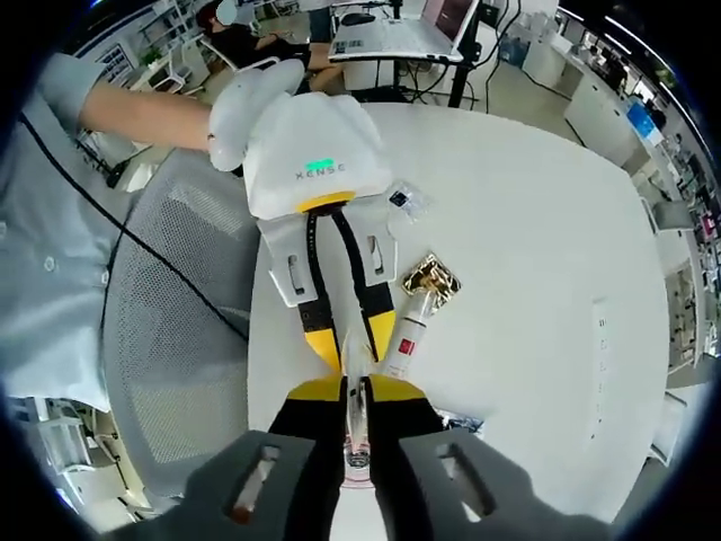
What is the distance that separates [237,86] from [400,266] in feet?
0.881

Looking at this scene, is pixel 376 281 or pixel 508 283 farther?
pixel 508 283

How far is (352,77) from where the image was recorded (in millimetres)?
1318

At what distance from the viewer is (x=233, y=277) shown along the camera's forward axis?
0.984ft

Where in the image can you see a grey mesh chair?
[170,327]

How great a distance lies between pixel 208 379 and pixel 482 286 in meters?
0.411

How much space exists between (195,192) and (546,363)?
1.762 feet

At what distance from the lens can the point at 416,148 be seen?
368 mm

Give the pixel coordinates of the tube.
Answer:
(356, 372)

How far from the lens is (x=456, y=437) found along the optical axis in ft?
0.166

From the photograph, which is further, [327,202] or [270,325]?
[270,325]

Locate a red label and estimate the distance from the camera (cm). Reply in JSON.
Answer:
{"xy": [403, 344], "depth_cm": 24.5}

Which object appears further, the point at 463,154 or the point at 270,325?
the point at 463,154

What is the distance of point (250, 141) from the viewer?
3.24 inches

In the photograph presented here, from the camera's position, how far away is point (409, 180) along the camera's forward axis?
34.5 centimetres

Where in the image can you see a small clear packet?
(401, 202)

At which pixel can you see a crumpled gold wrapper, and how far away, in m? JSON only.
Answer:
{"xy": [429, 277], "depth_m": 0.295}

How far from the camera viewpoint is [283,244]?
0.148m

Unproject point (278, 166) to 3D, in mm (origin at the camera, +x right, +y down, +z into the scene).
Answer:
(-30, -40, 81)

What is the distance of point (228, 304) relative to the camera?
11.50 inches

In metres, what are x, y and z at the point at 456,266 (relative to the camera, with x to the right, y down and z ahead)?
(0.132, -0.005, 0.300)

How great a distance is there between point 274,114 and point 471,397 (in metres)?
0.332
